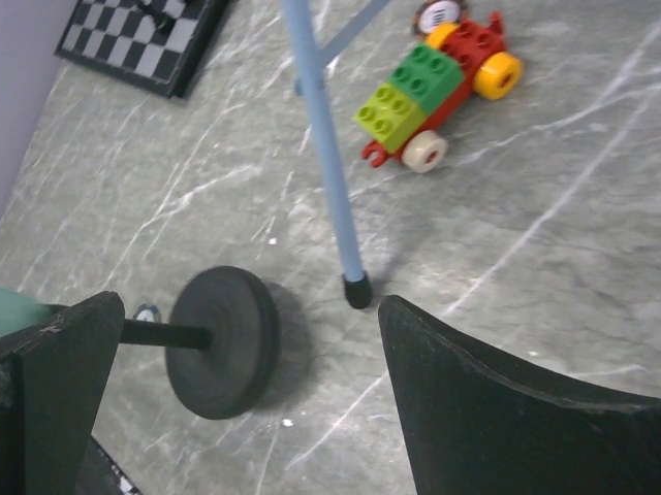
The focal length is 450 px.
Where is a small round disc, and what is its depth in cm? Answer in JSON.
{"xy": [219, 375], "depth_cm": 32.2}
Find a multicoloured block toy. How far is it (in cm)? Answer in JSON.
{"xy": [459, 64], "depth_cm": 28.1}
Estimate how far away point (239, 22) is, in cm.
46.4
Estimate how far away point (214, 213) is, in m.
0.424
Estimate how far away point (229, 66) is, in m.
0.458
